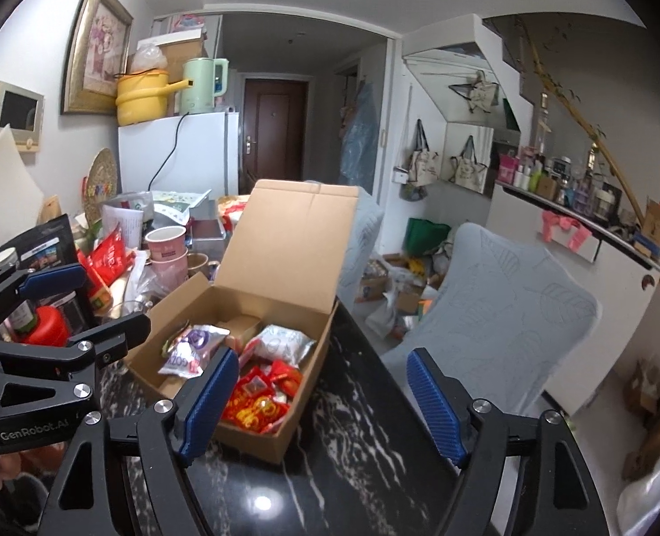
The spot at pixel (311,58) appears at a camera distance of 7.8 feet.
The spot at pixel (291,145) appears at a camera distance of 11.8 feet.
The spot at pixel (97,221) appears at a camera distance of 1.7 feet.
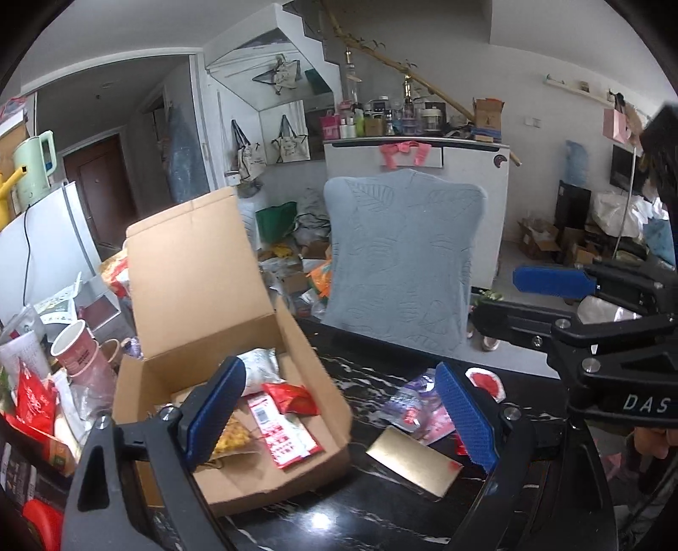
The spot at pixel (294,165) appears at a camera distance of 6.8 feet.
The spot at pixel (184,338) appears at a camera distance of 1.1 feet.
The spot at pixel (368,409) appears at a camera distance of 1.1 feet.
